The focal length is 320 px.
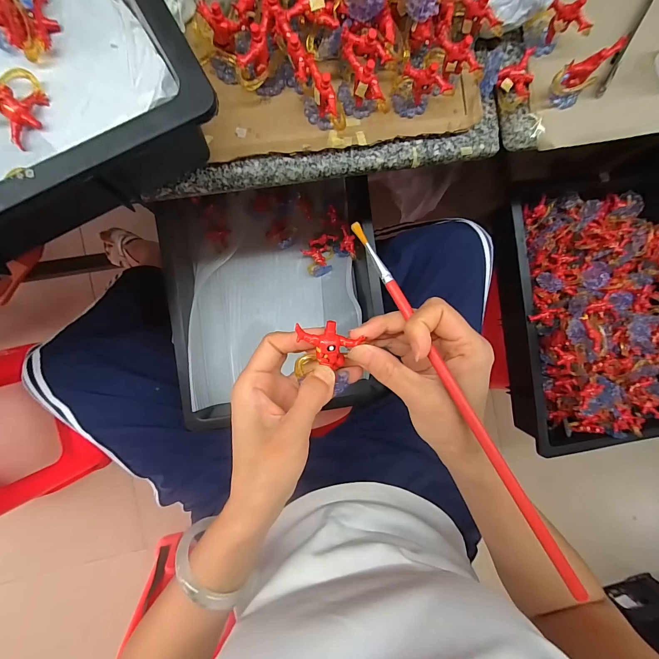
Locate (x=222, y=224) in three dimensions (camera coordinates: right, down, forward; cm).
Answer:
(-17.9, -17.6, 53.5)

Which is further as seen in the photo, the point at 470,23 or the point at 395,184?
the point at 395,184

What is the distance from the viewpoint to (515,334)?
56.2 cm

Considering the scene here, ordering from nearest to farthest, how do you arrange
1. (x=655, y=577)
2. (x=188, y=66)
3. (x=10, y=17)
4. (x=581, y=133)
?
1. (x=188, y=66)
2. (x=10, y=17)
3. (x=581, y=133)
4. (x=655, y=577)

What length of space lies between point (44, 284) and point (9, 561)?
1.067 m

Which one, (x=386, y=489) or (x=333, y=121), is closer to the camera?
(x=333, y=121)

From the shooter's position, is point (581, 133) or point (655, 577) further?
point (655, 577)

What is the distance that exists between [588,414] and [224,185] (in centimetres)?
62.7

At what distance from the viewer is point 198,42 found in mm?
298

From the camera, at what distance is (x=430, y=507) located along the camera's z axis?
0.362 meters

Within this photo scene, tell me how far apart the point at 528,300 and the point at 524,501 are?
0.413 m

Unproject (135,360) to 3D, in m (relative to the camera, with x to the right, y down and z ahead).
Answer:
(-0.301, 0.047, 0.497)

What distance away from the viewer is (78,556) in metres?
1.413

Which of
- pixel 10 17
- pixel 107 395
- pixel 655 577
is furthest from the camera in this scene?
pixel 655 577

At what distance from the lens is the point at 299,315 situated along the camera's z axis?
53.6cm

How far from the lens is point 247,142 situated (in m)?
0.304

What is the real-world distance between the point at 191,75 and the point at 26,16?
0.614ft

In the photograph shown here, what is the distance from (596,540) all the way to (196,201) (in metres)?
1.798

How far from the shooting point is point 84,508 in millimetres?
1456

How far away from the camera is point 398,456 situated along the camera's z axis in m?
0.411

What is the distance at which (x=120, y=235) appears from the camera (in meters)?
0.833

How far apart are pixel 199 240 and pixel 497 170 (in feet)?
3.256

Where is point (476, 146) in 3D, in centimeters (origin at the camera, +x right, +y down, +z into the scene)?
(15.7, -19.6, 34.2)
